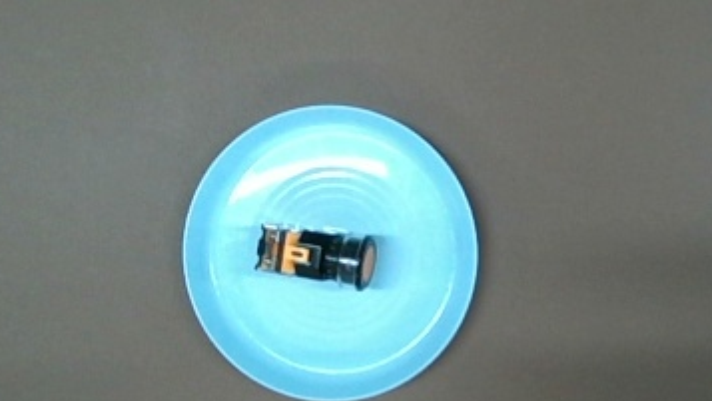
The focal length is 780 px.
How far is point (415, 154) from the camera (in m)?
0.48
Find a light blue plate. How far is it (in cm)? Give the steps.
Pixel: (324, 166)
Edges: (331, 106), (331, 400)
Size in the image = 400 - 106 = 294 px
Real size ~ 18.5 cm
Distance = focal length * real size / size in the image = 780 * 18.5 / 294 = 49.1 cm
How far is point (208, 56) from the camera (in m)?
0.50
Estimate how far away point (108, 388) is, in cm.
51.2
